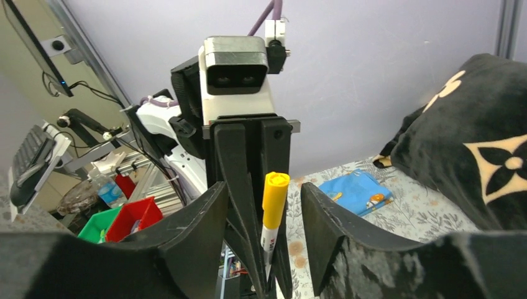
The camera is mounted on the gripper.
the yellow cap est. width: 12 millimeters
